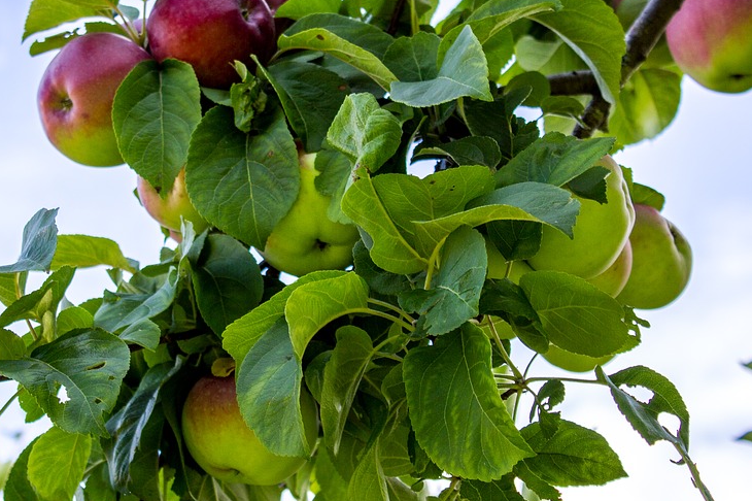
Say the depth of the apple at (86, 96).
0.884 metres
wondering how long the apple at (86, 96) is
0.076 metres
Teleop here, how wide is the green apple at (234, 436) so I can set the jaws?
0.068 metres
